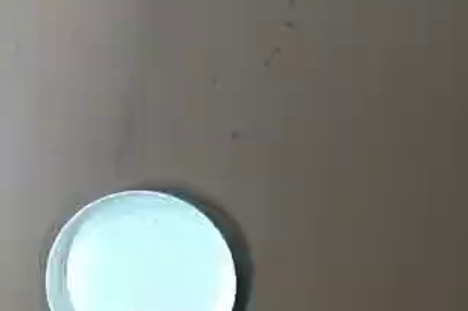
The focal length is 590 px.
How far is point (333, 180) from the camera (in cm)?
57.6
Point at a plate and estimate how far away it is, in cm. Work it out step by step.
Location: (142, 261)
Edge pixels: (46, 287), (231, 260)
Span in pixels = √((231 − 46)² + (287 − 260)²) = 187 px
Real span ≈ 18.2 cm
Depth = focal length × real span / span in pixels = 590 × 18.2 / 187 = 57.4 cm
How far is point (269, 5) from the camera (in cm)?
55.8
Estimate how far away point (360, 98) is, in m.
0.567
